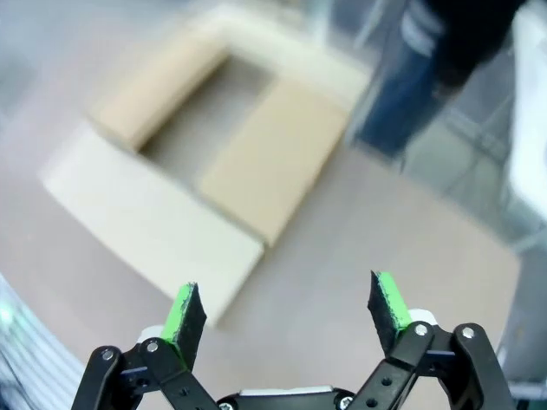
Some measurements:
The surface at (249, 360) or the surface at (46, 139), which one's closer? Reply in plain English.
Closer: the surface at (249, 360)

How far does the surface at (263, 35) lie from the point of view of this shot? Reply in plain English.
546mm from the camera.

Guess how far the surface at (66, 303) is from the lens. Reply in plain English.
It's about 449mm away.

